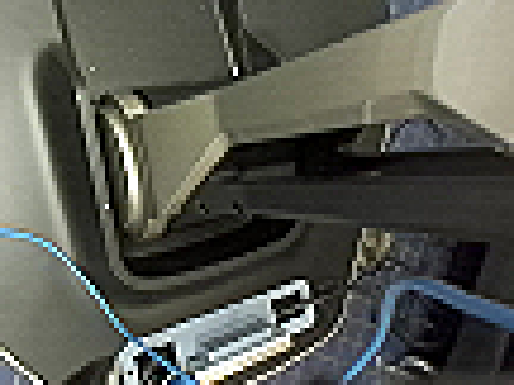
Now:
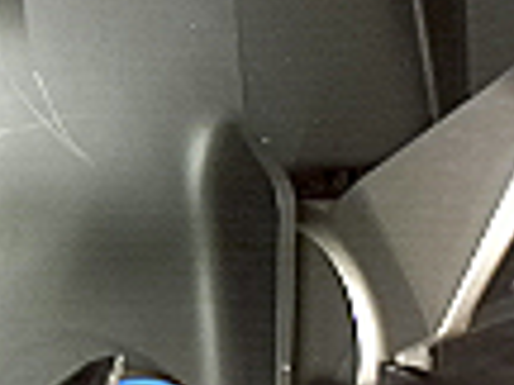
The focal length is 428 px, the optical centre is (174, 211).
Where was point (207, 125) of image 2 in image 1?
[33, 54]
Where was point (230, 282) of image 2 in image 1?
[63, 157]
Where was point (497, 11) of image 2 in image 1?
out of view
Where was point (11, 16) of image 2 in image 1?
out of view
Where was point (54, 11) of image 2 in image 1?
out of view
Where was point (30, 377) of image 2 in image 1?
out of view
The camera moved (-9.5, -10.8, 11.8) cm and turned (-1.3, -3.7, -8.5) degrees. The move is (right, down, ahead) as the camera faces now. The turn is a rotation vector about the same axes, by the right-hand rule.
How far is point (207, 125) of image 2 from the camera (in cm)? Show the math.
In image 1: (33, 54)
Lens distortion: small
Corrected for the turn = (33, 54) rotated by (1.3, 3.7, 8.5) degrees = (87, 29)
Disparity in x = 87 - 207 = -120 px
Pixels from centre = 87 - 174 = -87 px
Depth = (focal length * move right - pixels from centre * move ahead) / disparity = (428 * (-9.5) - (-87) * 11.8) / (-120) = (-4066 - (-1026.6)) / (-120) = -3039.4 / (-120) = 25.3 cm
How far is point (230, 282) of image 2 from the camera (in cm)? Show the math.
In image 1: (63, 157)
Lens distortion: small
Corrected for the turn = (63, 157) rotated by (1.3, 3.7, 8.5) degrees = (101, 134)
Disparity in y = 134 - 282 = -148 px
Pixels from centre = 134 - 211 = -77 px
Depth = (focal length * move down - pixels from centre * move ahead) / disparity = (428 * (-10.8) - (-77) * 11.8) / (-148) = (-4622.4 - (-908.6)) / (-148) = -3713.8 / (-148) = 25.1 cm
